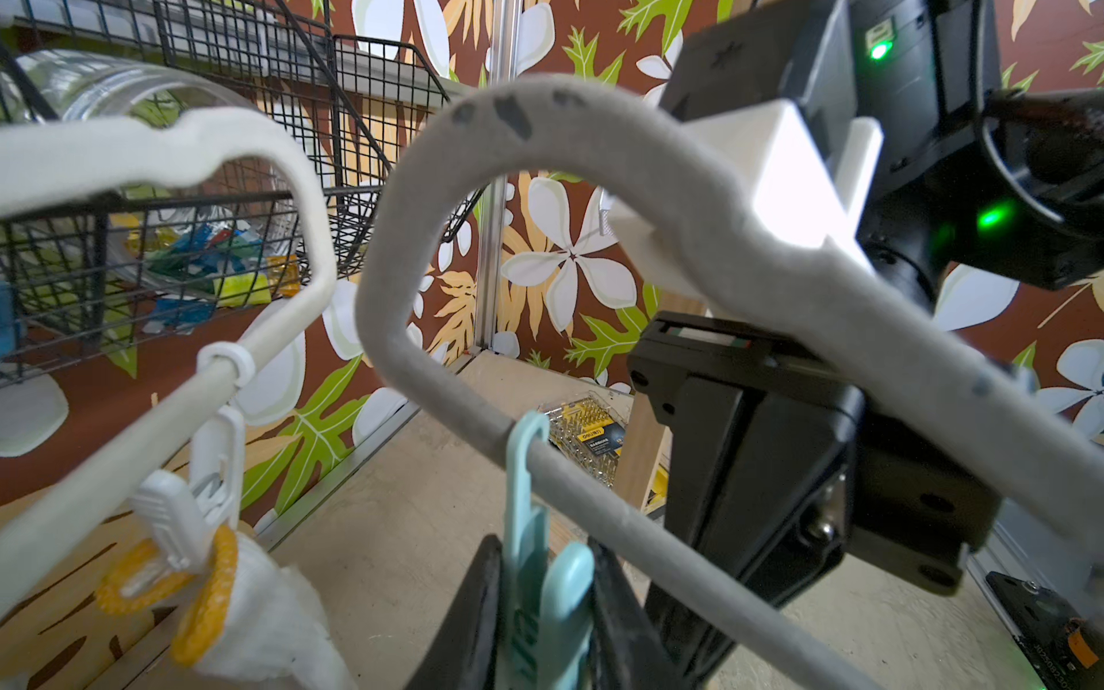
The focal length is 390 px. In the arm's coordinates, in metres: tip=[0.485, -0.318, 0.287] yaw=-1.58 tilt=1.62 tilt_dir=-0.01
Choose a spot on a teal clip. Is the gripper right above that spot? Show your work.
Teal clip: pixel (546, 605)
Where the gripper would land: (548, 557)
Offset right in the image ~ -0.002 m
Offset up in the image ~ -0.019 m
Image right, in the arm's axes = (cos(yaw), sin(yaw)) = (cos(-1.58), sin(-1.58)) = (-0.009, -1.000)
Image up, in the arm's axes = (-sin(yaw), cos(yaw)) = (1.000, -0.009)
Move = offset right * image right + offset up * image up = -0.002 * (-0.009, -1.000) + (-0.019) * (1.000, -0.009) = (-0.019, 0.002) m
Goal = tip + move = (0.485, -0.318) + (-0.019, 0.002) = (0.466, -0.316) m
Length of the move = sqrt((-0.019)**2 + 0.002**2) = 0.019 m
Lined up (within 0.02 m)? 0.019 < 0.02, so yes
